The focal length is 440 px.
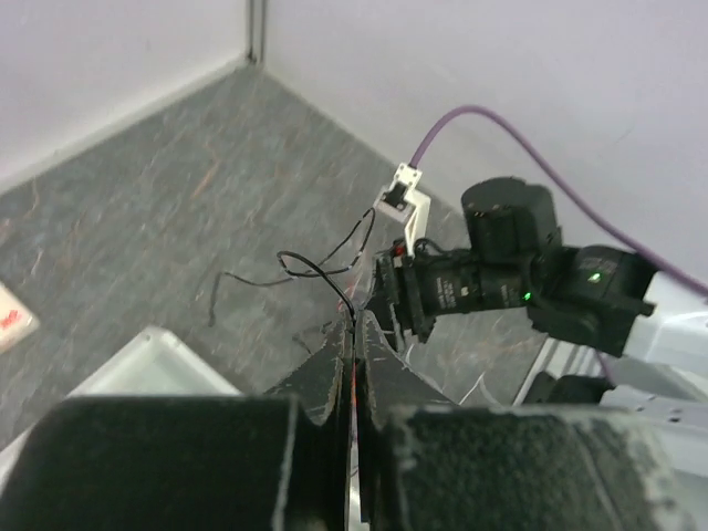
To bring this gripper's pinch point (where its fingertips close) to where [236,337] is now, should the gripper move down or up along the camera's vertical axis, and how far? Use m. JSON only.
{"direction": "down", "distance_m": 0.070}

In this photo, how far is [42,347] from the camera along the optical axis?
1.601 ft

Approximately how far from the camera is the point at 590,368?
2.094ft

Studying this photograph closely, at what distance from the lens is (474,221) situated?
35.0 centimetres

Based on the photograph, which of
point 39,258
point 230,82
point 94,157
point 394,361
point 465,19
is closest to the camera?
point 394,361

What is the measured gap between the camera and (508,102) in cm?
61.4

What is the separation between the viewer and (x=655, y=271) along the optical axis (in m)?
0.33

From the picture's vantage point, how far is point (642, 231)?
617mm

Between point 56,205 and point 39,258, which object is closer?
point 39,258

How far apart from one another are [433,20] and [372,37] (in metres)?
0.11

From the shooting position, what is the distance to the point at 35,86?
550 millimetres

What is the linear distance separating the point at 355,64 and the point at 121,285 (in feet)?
1.66

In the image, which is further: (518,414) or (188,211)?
(188,211)

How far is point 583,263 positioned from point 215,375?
0.36 m

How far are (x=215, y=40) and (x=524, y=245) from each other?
673 millimetres

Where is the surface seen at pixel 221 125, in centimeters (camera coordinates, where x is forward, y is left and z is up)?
(71.1, 22.9, 23.2)

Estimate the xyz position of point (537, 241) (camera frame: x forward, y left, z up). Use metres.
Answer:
(0.333, -0.135, 0.019)

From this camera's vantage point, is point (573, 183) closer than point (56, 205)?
No

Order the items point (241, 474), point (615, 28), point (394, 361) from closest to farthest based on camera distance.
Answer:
1. point (241, 474)
2. point (394, 361)
3. point (615, 28)

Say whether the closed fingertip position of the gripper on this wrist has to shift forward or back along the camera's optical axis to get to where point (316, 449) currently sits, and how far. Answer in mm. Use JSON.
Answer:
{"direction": "back", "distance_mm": 104}

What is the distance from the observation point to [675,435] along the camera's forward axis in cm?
37.1

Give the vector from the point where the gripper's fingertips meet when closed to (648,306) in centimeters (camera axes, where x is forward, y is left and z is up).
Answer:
(15.7, -20.7, -0.9)

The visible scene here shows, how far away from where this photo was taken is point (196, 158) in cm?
66.8

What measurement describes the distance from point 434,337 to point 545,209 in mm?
313

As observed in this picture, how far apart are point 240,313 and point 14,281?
0.880 feet

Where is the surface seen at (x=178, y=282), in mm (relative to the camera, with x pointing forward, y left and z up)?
(563, 237, -21)

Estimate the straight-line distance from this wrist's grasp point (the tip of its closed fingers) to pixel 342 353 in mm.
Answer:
44
